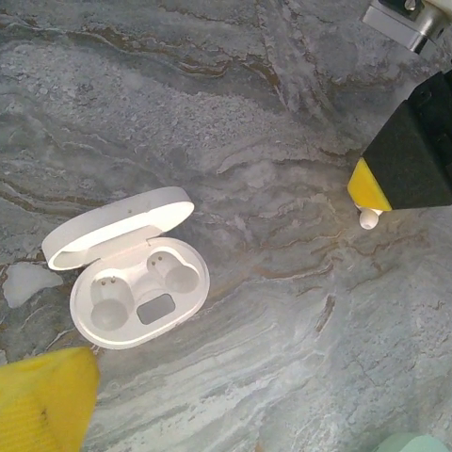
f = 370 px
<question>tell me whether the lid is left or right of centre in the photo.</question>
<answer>left</answer>
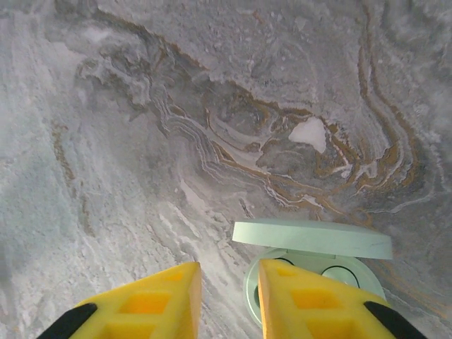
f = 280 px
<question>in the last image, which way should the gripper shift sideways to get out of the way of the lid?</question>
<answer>left</answer>
